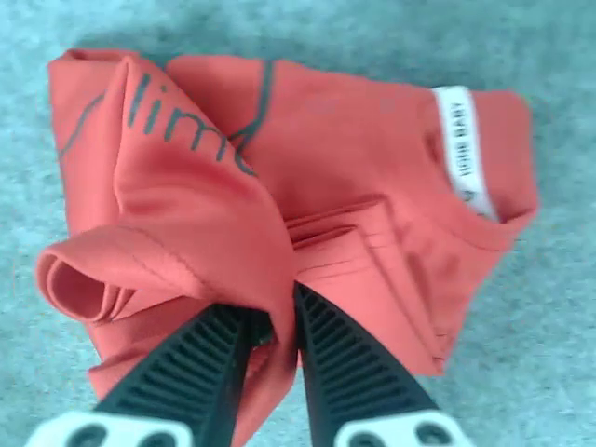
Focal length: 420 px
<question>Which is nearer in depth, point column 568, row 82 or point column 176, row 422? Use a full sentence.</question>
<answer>When point column 568, row 82 and point column 176, row 422 are compared by distance to the camera, the closer is point column 176, row 422.</answer>
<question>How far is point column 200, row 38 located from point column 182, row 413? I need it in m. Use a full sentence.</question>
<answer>In the real scene, point column 200, row 38 and point column 182, row 413 are separated by 0.14 m, point to point.</answer>
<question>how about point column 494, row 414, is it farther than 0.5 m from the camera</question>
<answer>no</answer>
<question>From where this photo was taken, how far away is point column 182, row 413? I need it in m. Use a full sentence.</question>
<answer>Relative to the camera, point column 182, row 413 sits at a depth of 0.08 m.</answer>
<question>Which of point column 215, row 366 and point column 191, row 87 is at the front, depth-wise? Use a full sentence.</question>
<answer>In the depth comparison of point column 215, row 366 and point column 191, row 87, the closer one is point column 215, row 366.</answer>
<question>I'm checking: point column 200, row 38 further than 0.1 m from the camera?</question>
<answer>yes</answer>
